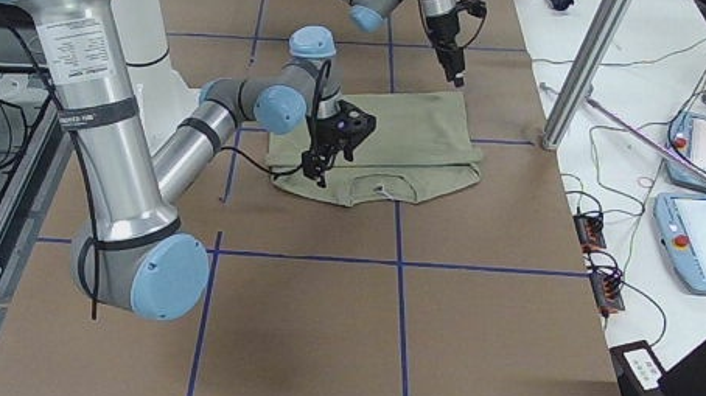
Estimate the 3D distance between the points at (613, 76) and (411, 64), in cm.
66.9
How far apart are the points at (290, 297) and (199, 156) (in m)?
0.37
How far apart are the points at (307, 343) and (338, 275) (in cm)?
17.6
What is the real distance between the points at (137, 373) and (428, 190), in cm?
77.0
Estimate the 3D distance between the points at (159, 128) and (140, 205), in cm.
78.3
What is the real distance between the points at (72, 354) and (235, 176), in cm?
56.0
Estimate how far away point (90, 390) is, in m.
1.06
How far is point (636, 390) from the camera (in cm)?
110.5
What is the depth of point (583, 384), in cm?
107.2
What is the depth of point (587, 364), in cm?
109.5
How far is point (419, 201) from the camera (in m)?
1.33
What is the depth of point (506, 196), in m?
1.35
